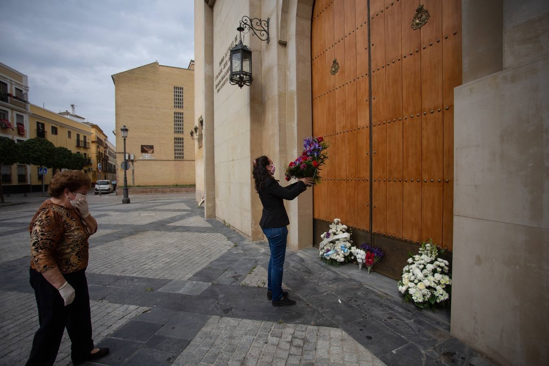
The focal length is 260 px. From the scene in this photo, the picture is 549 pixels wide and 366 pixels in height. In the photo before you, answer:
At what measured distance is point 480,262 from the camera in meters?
2.22

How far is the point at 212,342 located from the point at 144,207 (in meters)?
14.1

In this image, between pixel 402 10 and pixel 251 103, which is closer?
pixel 402 10

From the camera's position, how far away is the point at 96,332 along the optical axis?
281 cm

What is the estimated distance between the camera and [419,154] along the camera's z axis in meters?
3.42

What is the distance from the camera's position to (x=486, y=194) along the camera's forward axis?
2180mm

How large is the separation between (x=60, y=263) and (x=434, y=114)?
4.15 meters

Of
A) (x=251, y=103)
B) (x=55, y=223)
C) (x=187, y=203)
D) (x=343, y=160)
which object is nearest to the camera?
(x=55, y=223)

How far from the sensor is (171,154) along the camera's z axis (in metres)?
30.8

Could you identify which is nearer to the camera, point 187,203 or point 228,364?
point 228,364

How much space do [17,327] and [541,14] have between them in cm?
570

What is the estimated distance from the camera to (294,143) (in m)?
5.65

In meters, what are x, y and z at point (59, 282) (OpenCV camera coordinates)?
(-1.64, 0.76, 2.01)

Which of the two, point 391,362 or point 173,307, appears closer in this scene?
point 391,362

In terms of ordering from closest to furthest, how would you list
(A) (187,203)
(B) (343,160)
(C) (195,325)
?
(C) (195,325) → (B) (343,160) → (A) (187,203)

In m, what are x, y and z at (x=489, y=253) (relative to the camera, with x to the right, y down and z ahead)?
(1.76, 0.58, 2.16)

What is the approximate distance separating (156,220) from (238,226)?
4469mm

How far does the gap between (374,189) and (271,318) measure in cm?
243

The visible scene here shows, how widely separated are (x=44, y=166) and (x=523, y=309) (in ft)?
128

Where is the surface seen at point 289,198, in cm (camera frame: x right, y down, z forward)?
(18, 19, 318)

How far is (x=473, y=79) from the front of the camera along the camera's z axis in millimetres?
2393

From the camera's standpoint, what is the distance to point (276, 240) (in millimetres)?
3230

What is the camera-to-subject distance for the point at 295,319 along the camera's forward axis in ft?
9.62
